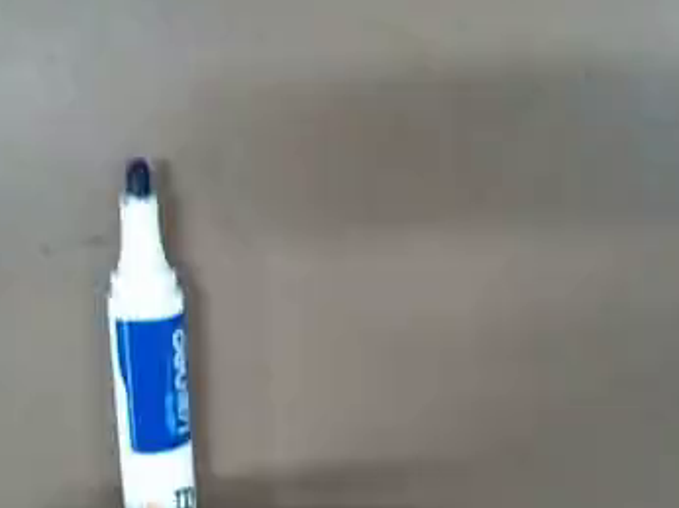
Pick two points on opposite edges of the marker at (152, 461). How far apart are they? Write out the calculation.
Real size: about 1.5 cm
Opposite edges: (121, 464), (193, 459)
Apparent size = sqrt((193 - 121)^2 + (464 - 459)^2) = 72 px
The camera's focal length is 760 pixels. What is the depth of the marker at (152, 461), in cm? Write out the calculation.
Distance = focal length * real size / apparent size = 760 * 1.5 / 72 = 15.8 cm
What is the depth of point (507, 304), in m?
0.16
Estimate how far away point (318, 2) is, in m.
0.15
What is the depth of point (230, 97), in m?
0.15
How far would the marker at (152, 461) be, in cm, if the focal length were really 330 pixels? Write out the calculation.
Distance = focal length * real size / apparent size = 330 * 1.5 / 72 = 6.9 cm
